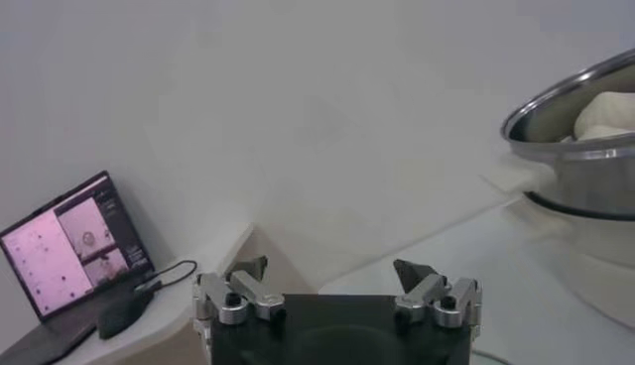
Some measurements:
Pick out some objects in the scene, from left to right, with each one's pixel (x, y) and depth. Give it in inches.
- black laptop: [80, 252], 29.5 in
- black computer mouse: [122, 313], 19.2 in
- silver metal pot: [595, 178], 10.7 in
- white plush object: [609, 113], 14.4 in

